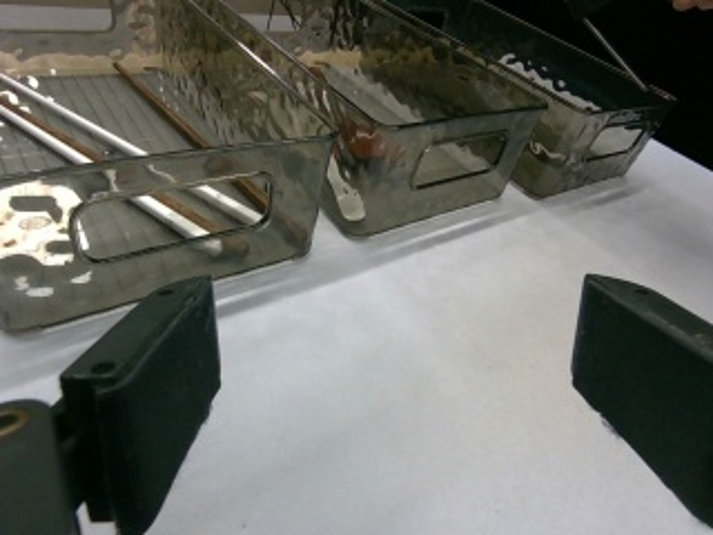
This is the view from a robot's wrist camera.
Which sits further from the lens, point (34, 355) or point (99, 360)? Point (34, 355).
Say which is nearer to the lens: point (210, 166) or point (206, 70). Point (210, 166).
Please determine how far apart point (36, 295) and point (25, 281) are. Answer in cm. About 0.8cm.
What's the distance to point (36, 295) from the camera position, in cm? About 19.1cm.
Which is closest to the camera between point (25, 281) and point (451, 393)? Point (25, 281).
